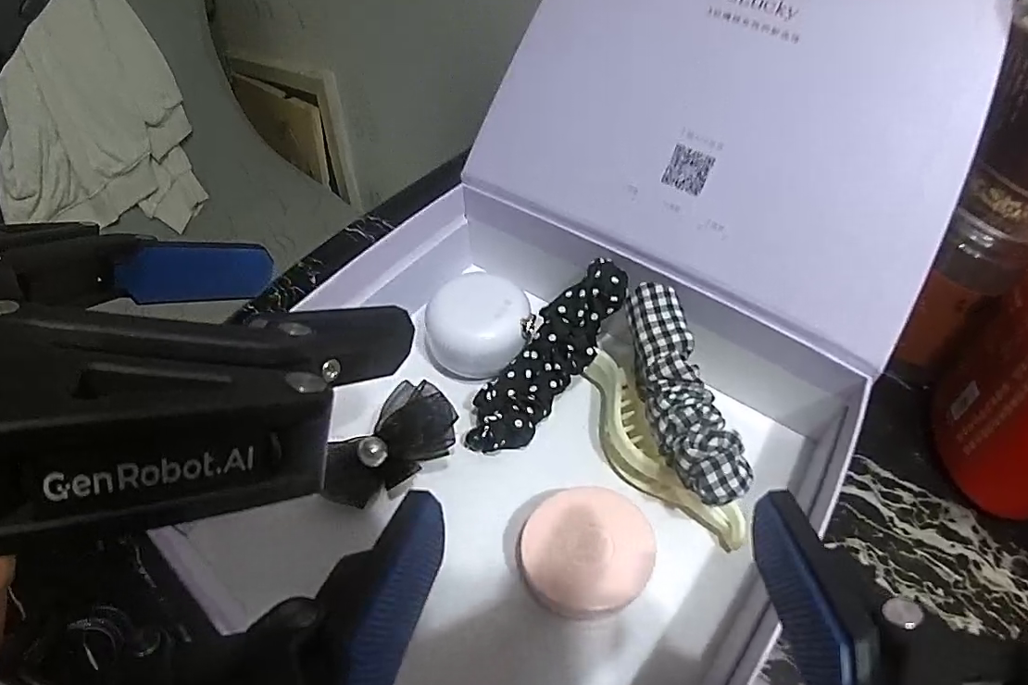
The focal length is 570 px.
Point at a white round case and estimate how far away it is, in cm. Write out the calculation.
Position in the image: (478, 325)
Edges: (455, 379), (492, 275)
Span in pixels = sqrt((492 - 455)^2 + (379 - 275)^2) = 110 px
Physical span: about 5.1 cm
Depth = focal length * physical span / span in pixels = 570 * 5.1 / 110 = 26.4 cm
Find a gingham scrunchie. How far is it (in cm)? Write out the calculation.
Position in the image: (682, 394)
Edges: (645, 411), (706, 384)
Span in pixels = sqrt((706 - 645)^2 + (411 - 384)^2) = 67 px
Physical span: about 2.5 cm
Depth = focal length * physical span / span in pixels = 570 * 2.5 / 67 = 21.3 cm
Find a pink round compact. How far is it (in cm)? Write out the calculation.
Position in the image: (589, 552)
Edges: (516, 553), (656, 553)
Span in pixels = 656 - 516 = 140 px
Physical span: about 5.1 cm
Depth = focal length * physical span / span in pixels = 570 * 5.1 / 140 = 20.8 cm
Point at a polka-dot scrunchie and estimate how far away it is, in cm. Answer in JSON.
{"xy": [547, 357], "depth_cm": 24.4}
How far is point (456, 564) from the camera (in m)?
0.212
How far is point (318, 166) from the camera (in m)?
0.830
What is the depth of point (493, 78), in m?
0.557
